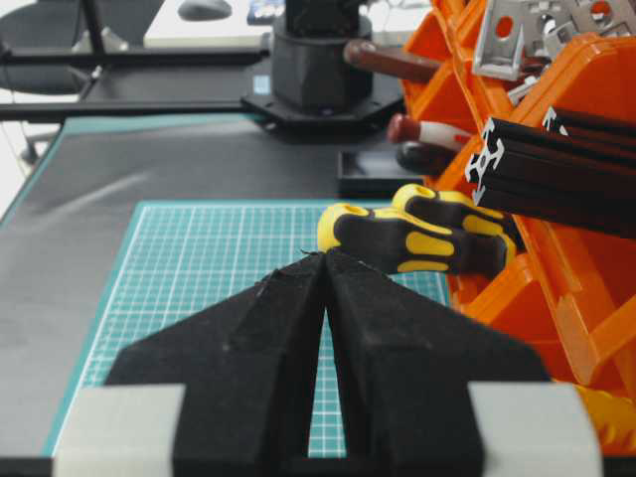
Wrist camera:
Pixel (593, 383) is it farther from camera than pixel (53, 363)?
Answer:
no
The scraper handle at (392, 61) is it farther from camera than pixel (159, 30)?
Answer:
no
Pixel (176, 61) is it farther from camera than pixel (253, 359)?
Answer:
yes
